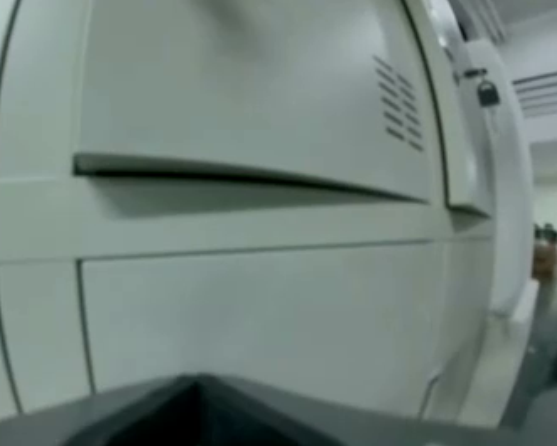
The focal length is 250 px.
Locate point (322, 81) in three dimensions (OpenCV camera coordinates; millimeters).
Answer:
(25, -72, 129)

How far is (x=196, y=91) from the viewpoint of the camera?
0.086m

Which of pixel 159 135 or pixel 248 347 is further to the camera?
pixel 248 347

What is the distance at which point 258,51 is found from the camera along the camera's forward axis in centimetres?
10.4

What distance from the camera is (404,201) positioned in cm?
18.5

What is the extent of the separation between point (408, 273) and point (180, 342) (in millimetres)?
169

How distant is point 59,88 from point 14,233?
0.173 feet

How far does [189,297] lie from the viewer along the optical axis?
0.087m

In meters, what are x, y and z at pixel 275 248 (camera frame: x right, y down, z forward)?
(-0.001, 0.011, 0.114)

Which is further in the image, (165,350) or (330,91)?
(330,91)

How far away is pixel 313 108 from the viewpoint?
0.123 m

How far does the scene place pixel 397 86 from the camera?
0.611 ft

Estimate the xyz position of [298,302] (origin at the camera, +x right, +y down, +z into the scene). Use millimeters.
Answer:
(11, 37, 121)

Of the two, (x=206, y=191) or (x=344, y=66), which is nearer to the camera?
(x=206, y=191)

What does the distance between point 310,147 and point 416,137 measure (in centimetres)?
12.7

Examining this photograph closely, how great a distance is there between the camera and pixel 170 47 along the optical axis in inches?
3.15

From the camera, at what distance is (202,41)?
8.8 cm

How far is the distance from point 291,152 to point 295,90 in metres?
0.031

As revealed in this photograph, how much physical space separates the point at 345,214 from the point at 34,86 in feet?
0.490

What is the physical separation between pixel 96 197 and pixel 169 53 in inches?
2.37

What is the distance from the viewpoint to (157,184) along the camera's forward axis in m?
0.082
